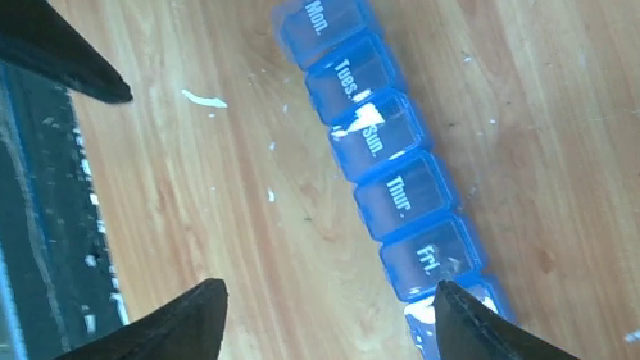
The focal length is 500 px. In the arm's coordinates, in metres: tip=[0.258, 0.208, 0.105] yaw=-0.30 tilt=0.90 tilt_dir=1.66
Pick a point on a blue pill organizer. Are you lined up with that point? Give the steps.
Blue pill organizer: pixel (326, 27)
Spot straight below the gripper: (403, 267)
Offset right in the image: about -0.034 m
Offset up in the image: about 0.102 m
Image right, in the arm's axes = (cos(yaw), sin(yaw)) = (cos(-0.30), sin(-0.30)) = (0.955, -0.296)
Image up, in the arm's axes = (-sin(yaw), cos(yaw)) = (0.296, 0.955)
Move = offset right * image right + offset up * image up = -0.034 * (0.955, -0.296) + 0.102 * (0.296, 0.955) = (-0.002, 0.107) m
Target = tip + move = (0.258, 0.208) + (-0.002, 0.107) = (0.256, 0.315) m
Distance to move = sqrt((-0.002)^2 + 0.107^2) = 0.107 m
Lined up (within 0.02 m)? 0.107 >= 0.02, so no
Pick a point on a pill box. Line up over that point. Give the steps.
Pill box: pixel (358, 71)
Spot straight below the gripper: (403, 267)
Offset right in the image: about -0.021 m
Offset up in the image: about 0.084 m
Image right, in the arm's axes = (cos(yaw), sin(yaw)) = (cos(-0.30), sin(-0.30)) = (0.955, -0.296)
Image up, in the arm's axes = (-sin(yaw), cos(yaw)) = (0.296, 0.955)
Move = offset right * image right + offset up * image up = -0.021 * (0.955, -0.296) + 0.084 * (0.296, 0.955) = (0.005, 0.086) m
Target = tip + move = (0.258, 0.208) + (0.005, 0.086) = (0.263, 0.294) m
Distance to move = sqrt(0.005^2 + 0.086^2) = 0.086 m
Lined up before the move (within 0.02 m)? 0.086 >= 0.02, so no
